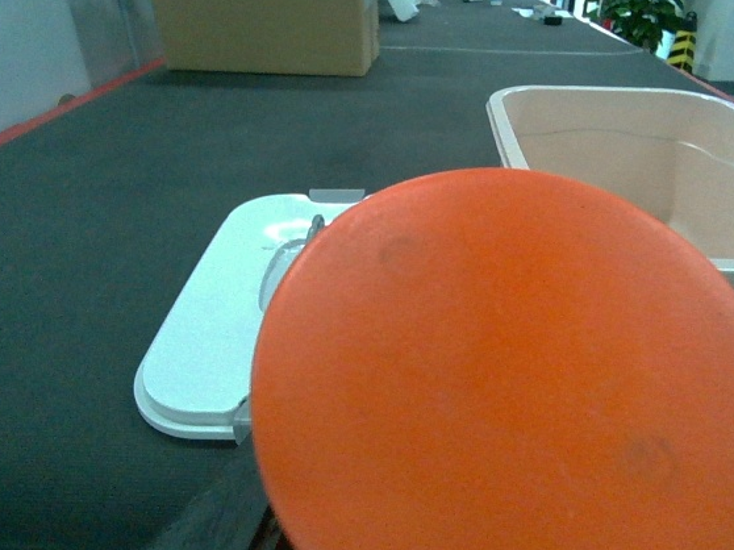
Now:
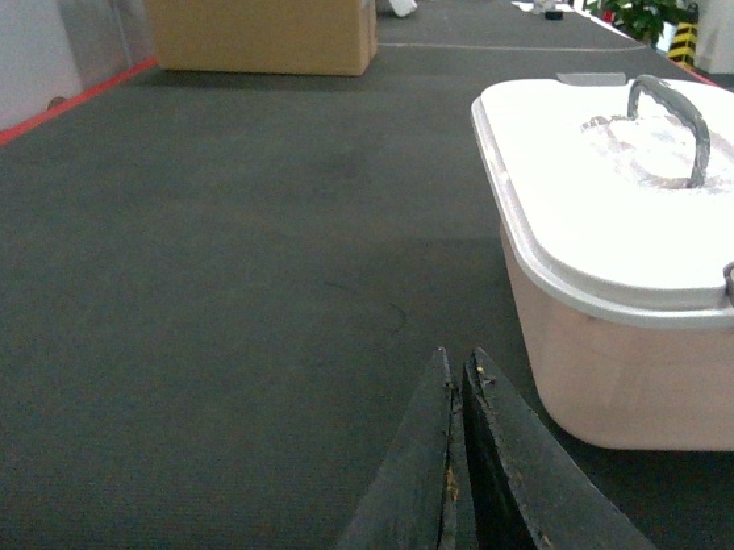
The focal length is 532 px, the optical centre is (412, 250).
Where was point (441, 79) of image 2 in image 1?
[442, 80]
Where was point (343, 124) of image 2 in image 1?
[347, 120]
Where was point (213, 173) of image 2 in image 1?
[221, 165]
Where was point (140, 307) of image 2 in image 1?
[152, 285]
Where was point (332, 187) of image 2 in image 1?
[336, 178]
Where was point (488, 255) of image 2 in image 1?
hidden
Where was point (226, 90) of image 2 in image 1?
[232, 89]
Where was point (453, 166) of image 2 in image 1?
[454, 159]
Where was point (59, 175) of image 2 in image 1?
[71, 167]
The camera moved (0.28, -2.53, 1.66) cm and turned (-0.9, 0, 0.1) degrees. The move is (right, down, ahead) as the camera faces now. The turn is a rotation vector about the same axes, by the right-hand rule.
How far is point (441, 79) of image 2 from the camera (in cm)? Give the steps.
In image 1: (442, 80)
Lens distortion: small
With the camera's turn undone = (442, 80) rotated by (0.9, 0, -0.1) degrees = (442, 71)
Disparity in y = 71 - 79 = -8 px, too small to triangulate
Depth ~ 116.0 cm
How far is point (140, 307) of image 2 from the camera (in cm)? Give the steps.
In image 1: (152, 285)
Lens distortion: small
With the camera's turn undone = (152, 285) rotated by (0.9, 0, -0.1) degrees = (152, 277)
Disparity in y = 277 - 307 = -30 px
Pixels from centre = 277 - 250 = 27 px
Depth = (focal length * move down - pixels from centre * move ahead) / disparity = (532 * (-2.53) - 27 * 1.66) / (-30) = (-1345.96 - 44.82) / (-30) = -1390.78 / (-30) = 46.4 cm
